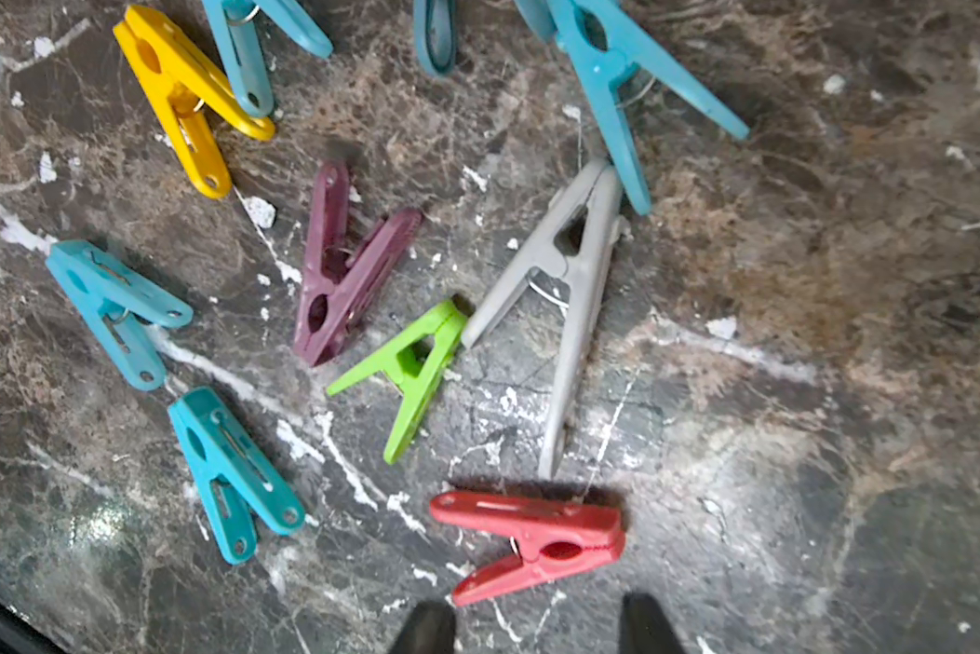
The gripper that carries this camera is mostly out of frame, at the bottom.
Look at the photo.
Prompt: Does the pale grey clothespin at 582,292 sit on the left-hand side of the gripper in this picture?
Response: no

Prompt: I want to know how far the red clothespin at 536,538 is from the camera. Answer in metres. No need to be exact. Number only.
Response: 0.17

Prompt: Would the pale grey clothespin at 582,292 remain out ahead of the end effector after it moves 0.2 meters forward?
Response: no

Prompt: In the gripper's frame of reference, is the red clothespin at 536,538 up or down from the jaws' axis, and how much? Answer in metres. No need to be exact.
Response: down 0.05

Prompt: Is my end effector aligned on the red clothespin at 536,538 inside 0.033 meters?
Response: no

